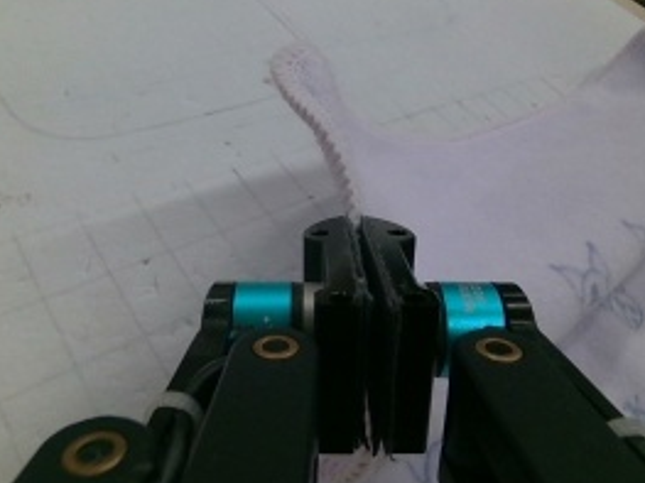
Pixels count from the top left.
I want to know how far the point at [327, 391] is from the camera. Along the camera's viewing axis, the point at [327, 391] is 3.2in out.
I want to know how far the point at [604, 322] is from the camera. Along the camera's viewing axis, the point at [604, 322] is 8.2in out.
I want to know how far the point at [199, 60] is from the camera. Along the camera's viewing axis, the point at [199, 60] is 9.5in out.
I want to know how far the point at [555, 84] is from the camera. Along the camera's viewing axis, the point at [555, 84] is 12.7in out.
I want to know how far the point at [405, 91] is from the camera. Along the camera's viewing axis, the point at [405, 91] is 10.7in out.
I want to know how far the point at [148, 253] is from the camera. Along the camera's viewing axis, the point at [148, 253] is 6.6in out.
